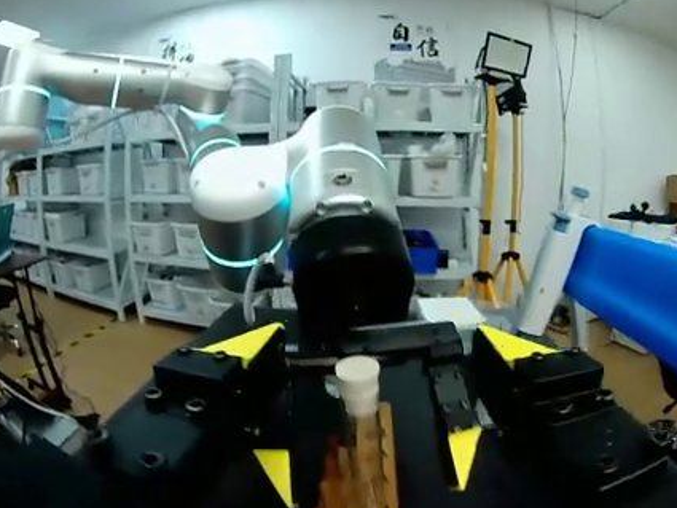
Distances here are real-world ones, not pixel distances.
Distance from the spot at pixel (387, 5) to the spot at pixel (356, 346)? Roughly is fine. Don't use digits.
two hundred sixty-seven centimetres
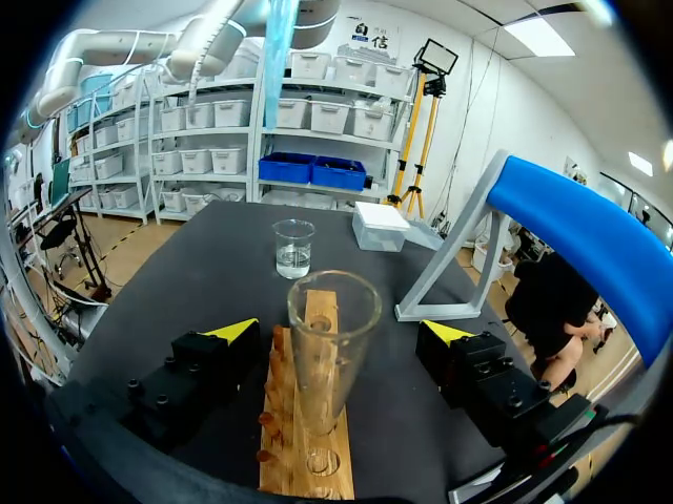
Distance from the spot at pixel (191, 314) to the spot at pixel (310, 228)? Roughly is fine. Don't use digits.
twenty-three centimetres
